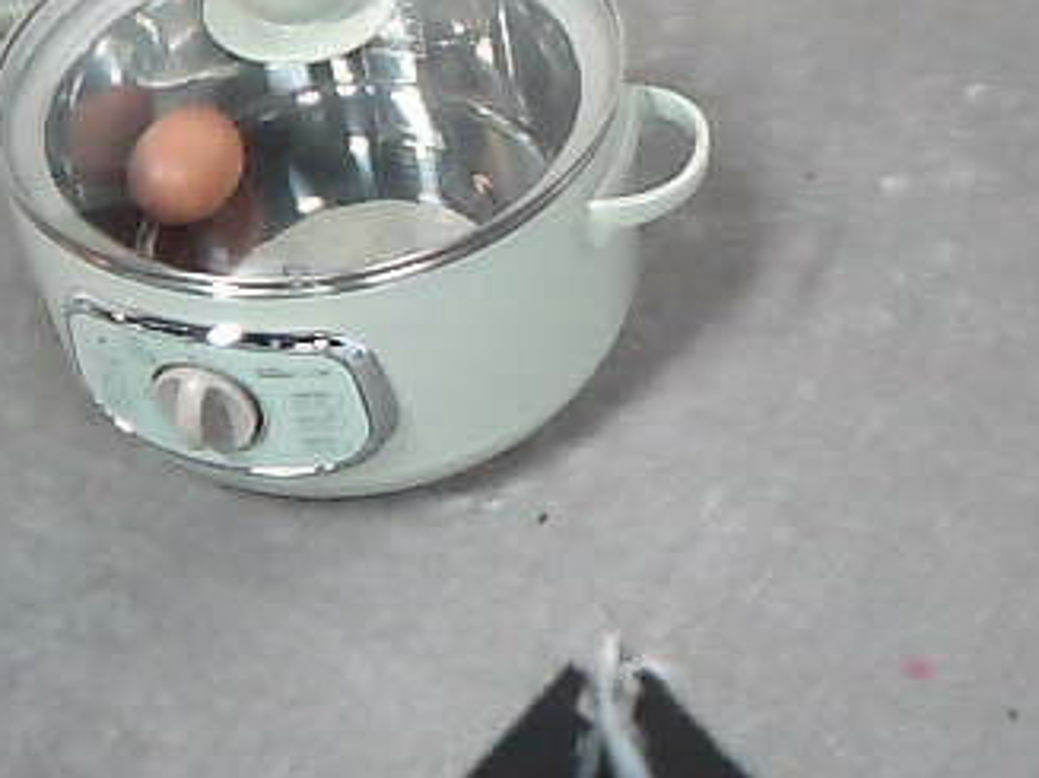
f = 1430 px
Question: Would the test x > width / 2 evaluate to true for the pot @ (351, 312)?
Answer: no

Question: Should a claim that the brown egg @ (189, 154) takes up less space than the pot @ (351, 312) be corrected?
Answer: no

Question: Counting pixel columns from the left edge, does the lid come after the middle column?
Answer: no

